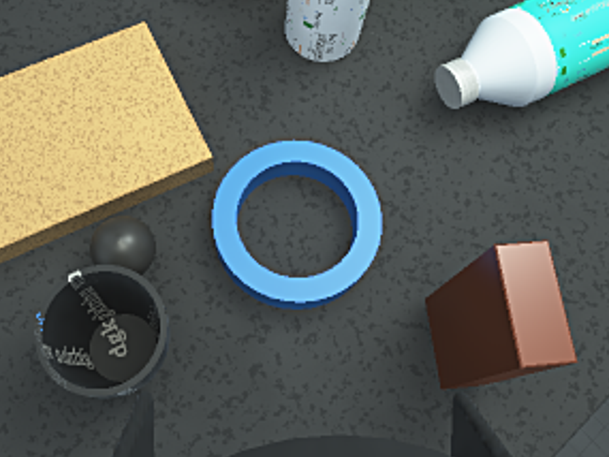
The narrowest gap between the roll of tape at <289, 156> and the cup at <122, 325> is 2 in.
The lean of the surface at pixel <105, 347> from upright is 90°.
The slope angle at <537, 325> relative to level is 0°.
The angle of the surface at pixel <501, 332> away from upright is 0°.
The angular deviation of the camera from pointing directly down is 18°.
